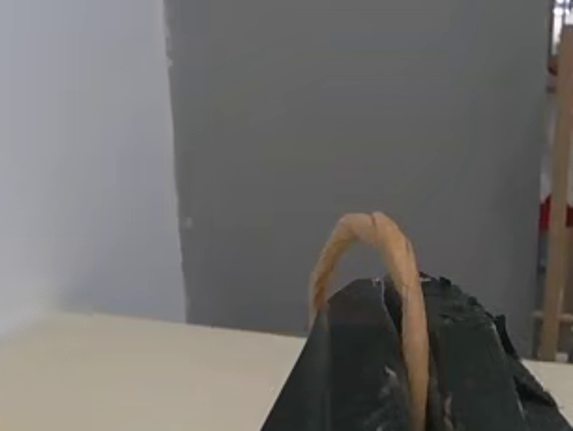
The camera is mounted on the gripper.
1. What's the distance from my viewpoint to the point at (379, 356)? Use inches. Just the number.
2.8
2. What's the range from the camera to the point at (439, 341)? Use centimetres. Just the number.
7.3
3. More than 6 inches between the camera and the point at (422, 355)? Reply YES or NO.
NO
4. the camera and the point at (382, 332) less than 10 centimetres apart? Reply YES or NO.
YES
